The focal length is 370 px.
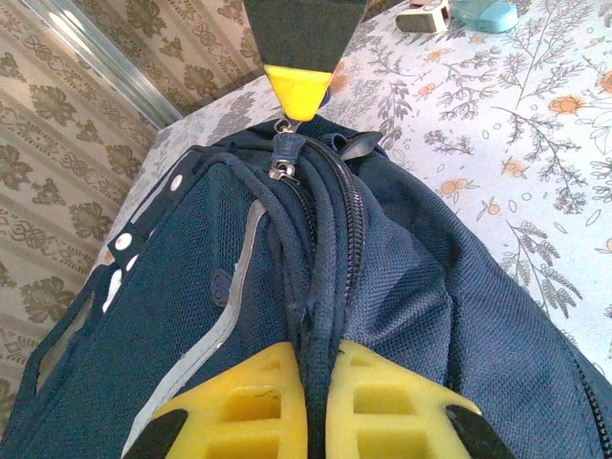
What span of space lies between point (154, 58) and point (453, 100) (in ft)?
1.904

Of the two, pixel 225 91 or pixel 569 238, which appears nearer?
pixel 569 238

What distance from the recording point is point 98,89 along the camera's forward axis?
26.50 inches

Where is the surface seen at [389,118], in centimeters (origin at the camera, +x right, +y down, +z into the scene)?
(8.4, -11.6, 38.7)

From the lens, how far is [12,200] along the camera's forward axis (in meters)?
0.508

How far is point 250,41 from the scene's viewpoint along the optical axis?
649 millimetres

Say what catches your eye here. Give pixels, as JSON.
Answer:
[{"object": "large navy-blue fabric backpack", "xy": [411, 288]}]

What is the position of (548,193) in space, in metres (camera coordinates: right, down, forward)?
(0.164, -0.025, 0.253)

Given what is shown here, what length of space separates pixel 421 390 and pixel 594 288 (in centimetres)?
19.7

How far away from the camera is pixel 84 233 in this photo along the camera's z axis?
1.909 feet

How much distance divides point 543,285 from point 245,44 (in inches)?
24.35

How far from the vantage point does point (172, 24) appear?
0.635m

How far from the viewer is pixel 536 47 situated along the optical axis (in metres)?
0.335

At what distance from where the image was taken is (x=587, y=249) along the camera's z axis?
0.723ft

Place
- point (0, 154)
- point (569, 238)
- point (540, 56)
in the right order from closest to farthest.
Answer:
point (569, 238), point (540, 56), point (0, 154)

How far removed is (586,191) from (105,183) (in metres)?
0.667

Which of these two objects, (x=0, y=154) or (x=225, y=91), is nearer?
(x=0, y=154)

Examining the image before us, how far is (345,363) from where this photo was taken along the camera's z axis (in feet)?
0.262
